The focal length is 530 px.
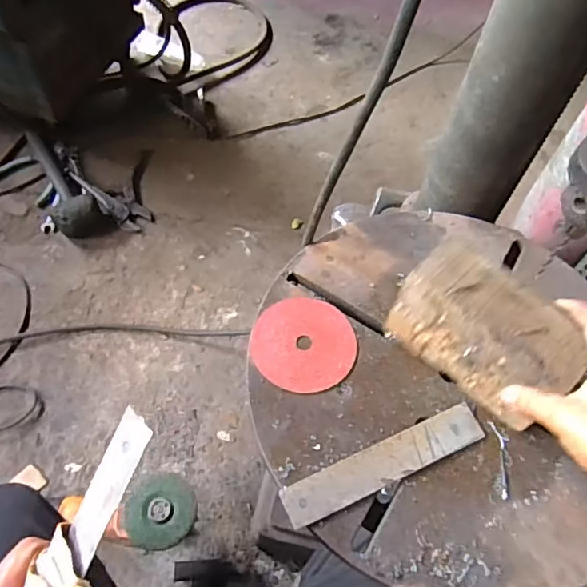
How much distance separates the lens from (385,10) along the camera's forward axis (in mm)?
1548

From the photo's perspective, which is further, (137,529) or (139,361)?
(139,361)

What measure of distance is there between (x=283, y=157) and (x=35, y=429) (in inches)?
30.20

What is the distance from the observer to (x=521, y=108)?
1.656ft

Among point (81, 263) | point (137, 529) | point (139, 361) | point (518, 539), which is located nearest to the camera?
point (518, 539)

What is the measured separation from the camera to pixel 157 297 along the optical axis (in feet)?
3.326

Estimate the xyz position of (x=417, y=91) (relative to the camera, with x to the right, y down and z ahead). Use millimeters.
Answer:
(307, -498, 1315)

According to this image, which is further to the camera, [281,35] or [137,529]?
[281,35]

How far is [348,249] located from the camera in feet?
1.941

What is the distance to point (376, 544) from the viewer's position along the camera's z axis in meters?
0.435

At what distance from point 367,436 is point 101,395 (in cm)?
58.3

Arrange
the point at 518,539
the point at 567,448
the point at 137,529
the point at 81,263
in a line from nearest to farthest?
1. the point at 567,448
2. the point at 518,539
3. the point at 137,529
4. the point at 81,263

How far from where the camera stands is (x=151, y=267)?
1.043 metres

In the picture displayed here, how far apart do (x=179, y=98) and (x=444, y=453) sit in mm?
1075

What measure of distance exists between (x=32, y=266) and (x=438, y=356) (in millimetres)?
845

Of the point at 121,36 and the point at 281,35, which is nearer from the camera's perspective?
the point at 121,36

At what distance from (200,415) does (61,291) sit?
36.8 centimetres

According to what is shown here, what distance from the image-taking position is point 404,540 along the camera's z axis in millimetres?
438

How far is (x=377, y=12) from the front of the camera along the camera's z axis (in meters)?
1.559

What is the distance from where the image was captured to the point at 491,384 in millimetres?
464

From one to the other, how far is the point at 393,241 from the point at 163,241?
60.1 centimetres

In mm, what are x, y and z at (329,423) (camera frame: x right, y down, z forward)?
(33, 118, 483)

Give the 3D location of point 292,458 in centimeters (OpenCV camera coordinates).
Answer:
(-0.1, 14.4, 46.5)
